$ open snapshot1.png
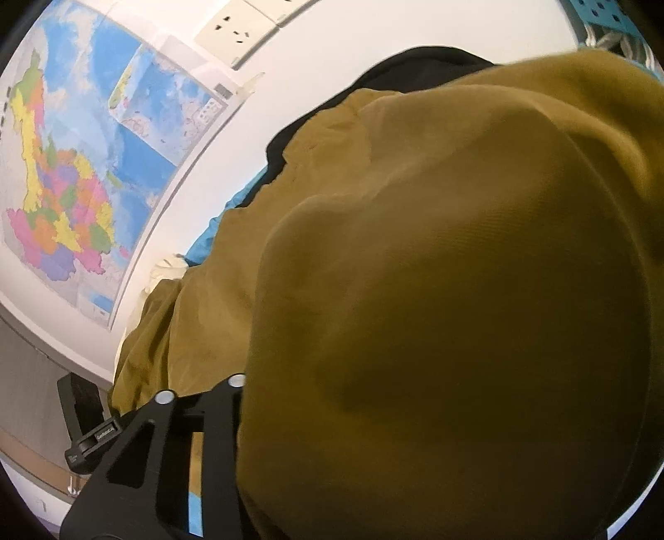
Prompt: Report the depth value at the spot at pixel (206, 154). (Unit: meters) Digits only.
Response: 0.335

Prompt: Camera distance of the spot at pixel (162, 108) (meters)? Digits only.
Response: 0.261

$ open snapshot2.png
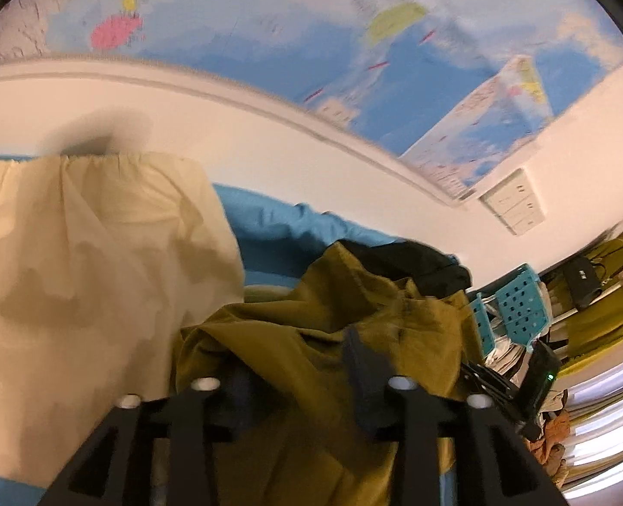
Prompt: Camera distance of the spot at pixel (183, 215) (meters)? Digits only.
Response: 0.193

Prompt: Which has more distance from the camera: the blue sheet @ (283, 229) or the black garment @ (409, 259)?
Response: black garment

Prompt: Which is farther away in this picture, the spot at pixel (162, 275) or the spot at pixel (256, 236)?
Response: spot at pixel (256, 236)

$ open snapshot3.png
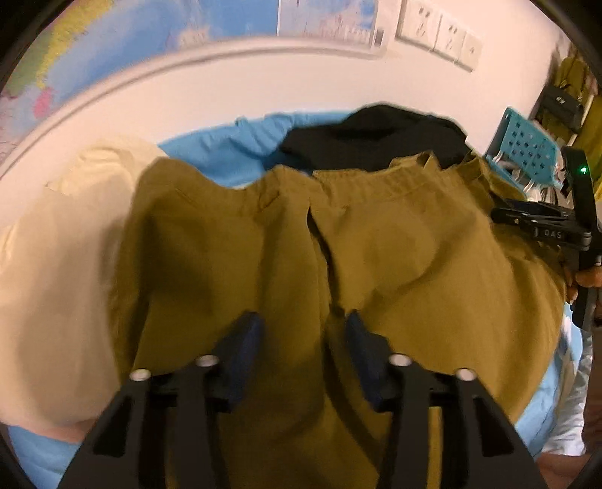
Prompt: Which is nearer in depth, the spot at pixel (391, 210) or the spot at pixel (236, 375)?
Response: spot at pixel (236, 375)

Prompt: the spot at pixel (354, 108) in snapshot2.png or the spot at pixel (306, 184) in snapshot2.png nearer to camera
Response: spot at pixel (354, 108) in snapshot2.png

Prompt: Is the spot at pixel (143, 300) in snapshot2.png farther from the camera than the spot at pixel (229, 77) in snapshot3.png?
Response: No.

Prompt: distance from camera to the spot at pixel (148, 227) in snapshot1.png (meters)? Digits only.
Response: 0.409

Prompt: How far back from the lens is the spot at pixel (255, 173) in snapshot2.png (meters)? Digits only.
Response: 0.253

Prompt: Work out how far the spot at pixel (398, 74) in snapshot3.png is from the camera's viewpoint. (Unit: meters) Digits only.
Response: 0.257

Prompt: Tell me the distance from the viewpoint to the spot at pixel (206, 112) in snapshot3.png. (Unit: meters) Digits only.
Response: 0.223

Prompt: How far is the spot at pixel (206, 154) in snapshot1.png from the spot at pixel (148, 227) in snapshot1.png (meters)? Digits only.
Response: 0.206

